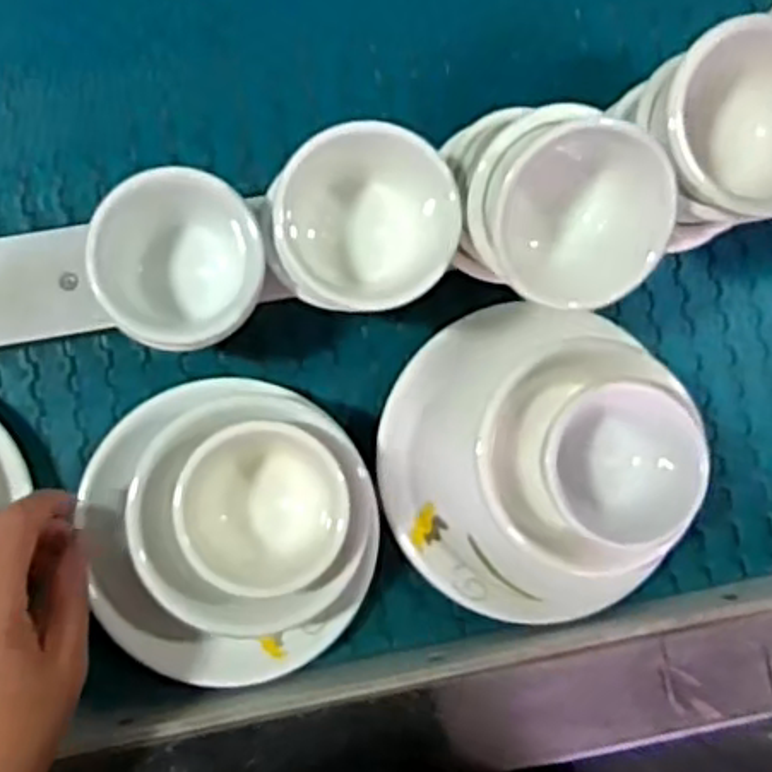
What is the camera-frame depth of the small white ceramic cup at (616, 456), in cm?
49.4
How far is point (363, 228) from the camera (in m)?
0.399
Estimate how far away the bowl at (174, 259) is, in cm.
45.3
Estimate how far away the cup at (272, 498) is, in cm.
46.3
